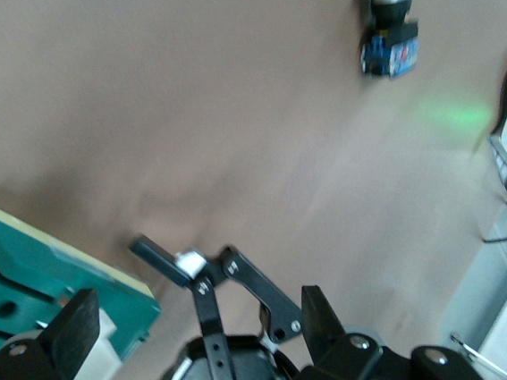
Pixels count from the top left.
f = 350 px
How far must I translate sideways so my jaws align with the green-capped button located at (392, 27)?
Looks like 14.4 centimeters right.
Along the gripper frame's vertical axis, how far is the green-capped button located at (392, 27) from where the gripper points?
Move the gripper 15.6 centimeters up.
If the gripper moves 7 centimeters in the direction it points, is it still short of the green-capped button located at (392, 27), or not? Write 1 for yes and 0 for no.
1
